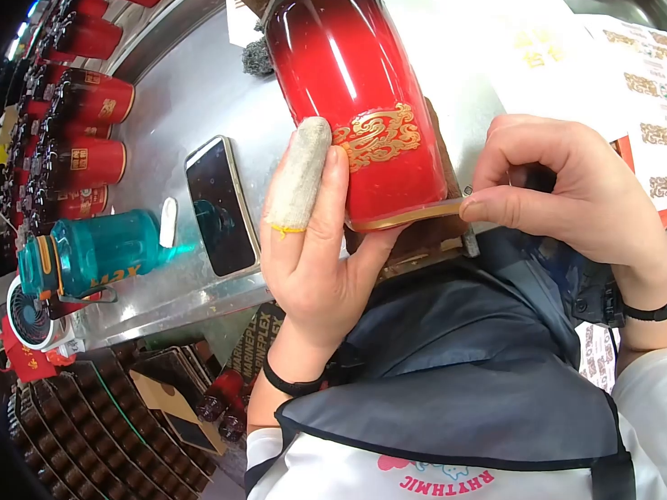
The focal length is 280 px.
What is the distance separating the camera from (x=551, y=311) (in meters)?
0.26

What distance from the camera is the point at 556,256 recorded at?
0.389 feet

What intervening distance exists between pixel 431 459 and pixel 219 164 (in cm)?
33.6

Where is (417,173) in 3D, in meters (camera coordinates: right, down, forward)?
(0.046, -0.043, 0.147)

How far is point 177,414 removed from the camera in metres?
1.01

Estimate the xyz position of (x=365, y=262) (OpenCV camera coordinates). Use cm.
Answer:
(2.1, 0.8, 18.4)

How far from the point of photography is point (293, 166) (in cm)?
13.7

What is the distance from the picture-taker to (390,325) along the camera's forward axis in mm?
324

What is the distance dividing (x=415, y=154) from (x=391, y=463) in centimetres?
21.4

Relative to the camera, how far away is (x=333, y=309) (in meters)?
0.17

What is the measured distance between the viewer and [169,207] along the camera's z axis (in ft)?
1.09

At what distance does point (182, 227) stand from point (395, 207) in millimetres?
300

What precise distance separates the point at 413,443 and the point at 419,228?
16.5cm

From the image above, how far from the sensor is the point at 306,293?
0.513 ft

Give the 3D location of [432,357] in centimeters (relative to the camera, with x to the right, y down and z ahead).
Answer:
(10.2, 11.7, 26.9)

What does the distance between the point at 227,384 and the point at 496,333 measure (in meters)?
0.81

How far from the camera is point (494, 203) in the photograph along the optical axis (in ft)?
0.39

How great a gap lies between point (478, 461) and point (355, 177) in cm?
19.2
